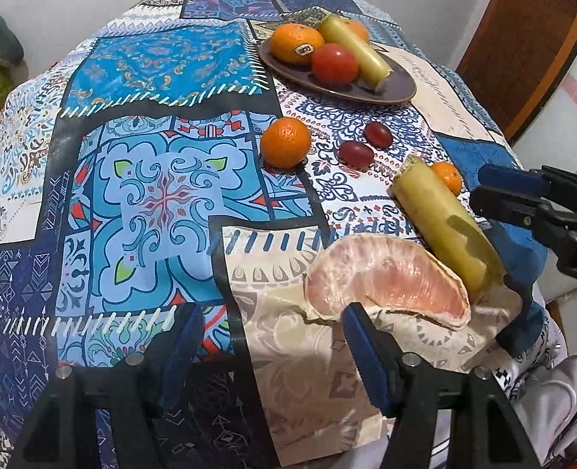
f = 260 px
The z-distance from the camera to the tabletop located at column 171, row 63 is 23 centimeters.
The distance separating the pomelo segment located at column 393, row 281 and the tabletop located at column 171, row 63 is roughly 31 centimeters.
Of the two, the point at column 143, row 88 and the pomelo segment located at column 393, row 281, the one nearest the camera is the pomelo segment located at column 393, row 281.
